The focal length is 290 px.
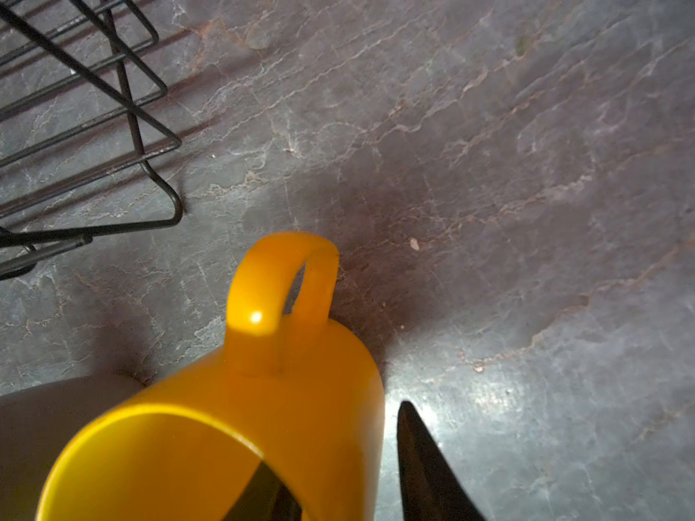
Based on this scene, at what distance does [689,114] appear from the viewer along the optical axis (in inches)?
4.85

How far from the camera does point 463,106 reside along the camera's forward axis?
0.140m

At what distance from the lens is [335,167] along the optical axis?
6.06 inches

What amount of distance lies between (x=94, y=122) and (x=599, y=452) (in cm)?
29.2

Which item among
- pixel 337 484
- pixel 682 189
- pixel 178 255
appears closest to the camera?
pixel 337 484

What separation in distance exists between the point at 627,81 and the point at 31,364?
374 mm

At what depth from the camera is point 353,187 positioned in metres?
0.153

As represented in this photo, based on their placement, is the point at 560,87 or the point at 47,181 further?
the point at 47,181

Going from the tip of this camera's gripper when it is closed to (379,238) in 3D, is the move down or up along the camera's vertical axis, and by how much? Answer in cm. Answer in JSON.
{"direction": "up", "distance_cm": 6.0}

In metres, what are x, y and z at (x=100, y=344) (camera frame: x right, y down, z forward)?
(-0.158, 0.051, 0.189)

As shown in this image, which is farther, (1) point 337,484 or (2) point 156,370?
(2) point 156,370

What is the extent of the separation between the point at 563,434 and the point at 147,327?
0.766 feet

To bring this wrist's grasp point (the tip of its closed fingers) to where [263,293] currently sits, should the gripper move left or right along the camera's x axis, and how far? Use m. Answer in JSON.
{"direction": "left", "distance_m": 0.023}

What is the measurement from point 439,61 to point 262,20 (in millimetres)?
98

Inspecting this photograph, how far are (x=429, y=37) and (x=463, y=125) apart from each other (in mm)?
44

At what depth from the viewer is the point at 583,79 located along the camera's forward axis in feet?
0.427

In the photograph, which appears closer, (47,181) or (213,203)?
(213,203)

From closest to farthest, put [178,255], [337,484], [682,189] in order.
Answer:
1. [337,484]
2. [682,189]
3. [178,255]

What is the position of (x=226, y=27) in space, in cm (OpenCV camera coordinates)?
(-6.7, -12.2, 16.1)

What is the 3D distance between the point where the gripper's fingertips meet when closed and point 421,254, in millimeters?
82

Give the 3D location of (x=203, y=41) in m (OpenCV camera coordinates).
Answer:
(-0.082, -0.116, 0.165)

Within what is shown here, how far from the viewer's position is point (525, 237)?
0.454 ft

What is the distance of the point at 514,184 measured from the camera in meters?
0.138

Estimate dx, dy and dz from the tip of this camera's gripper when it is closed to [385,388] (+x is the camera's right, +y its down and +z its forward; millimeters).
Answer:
(19, 14, 59)

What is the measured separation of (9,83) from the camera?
19.2 cm

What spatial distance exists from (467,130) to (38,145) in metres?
0.262

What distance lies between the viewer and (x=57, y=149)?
0.188 metres
